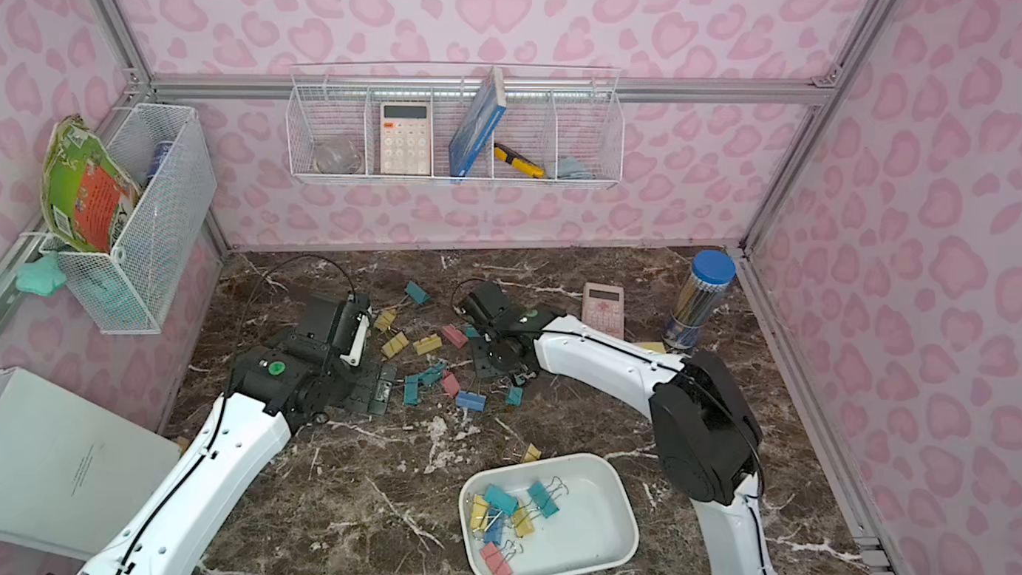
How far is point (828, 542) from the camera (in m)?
0.832
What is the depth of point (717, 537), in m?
0.602
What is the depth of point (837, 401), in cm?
101.3
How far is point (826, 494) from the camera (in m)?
0.879
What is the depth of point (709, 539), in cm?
61.6
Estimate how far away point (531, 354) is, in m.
0.695
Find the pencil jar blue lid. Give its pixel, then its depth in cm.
(712, 270), 92.7 cm
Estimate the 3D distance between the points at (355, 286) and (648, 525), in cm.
70.8
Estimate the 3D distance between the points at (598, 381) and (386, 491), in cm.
43.5
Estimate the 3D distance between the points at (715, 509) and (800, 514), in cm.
41.6
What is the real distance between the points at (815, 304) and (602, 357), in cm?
70.2
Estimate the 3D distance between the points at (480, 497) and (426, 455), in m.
0.120
